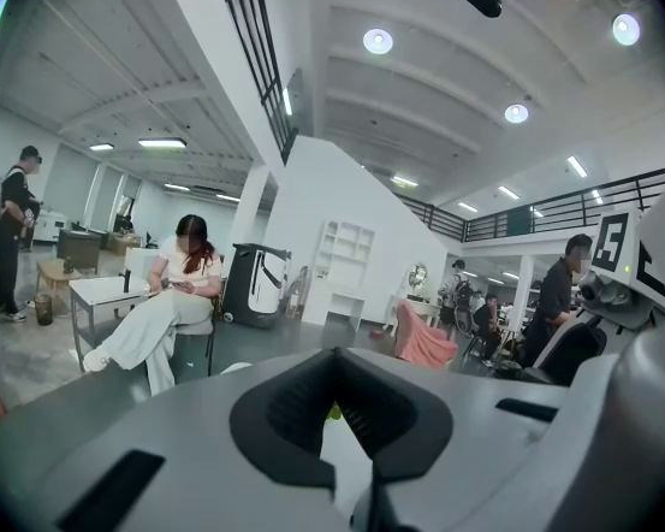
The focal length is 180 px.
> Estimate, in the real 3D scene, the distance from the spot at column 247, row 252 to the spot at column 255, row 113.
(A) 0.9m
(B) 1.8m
B
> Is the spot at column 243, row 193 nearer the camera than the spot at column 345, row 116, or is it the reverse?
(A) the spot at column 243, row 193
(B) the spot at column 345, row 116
A
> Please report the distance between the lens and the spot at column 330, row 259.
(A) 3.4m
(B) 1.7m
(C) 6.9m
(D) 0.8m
A
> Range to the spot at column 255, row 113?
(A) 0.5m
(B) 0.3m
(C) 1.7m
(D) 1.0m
C
